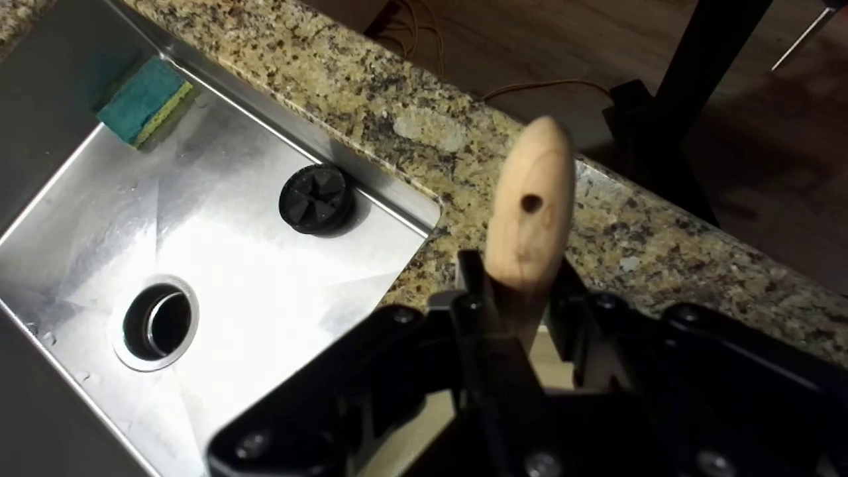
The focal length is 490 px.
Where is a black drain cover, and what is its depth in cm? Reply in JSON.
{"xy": [316, 198], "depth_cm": 54.5}
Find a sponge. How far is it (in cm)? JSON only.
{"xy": [146, 102], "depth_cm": 62.9}
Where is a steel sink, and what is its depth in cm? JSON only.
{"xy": [252, 285], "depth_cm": 56.4}
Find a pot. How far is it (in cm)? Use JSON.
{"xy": [411, 437], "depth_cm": 30.6}
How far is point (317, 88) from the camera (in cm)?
42.4
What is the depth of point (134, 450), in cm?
52.5
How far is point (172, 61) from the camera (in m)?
0.643
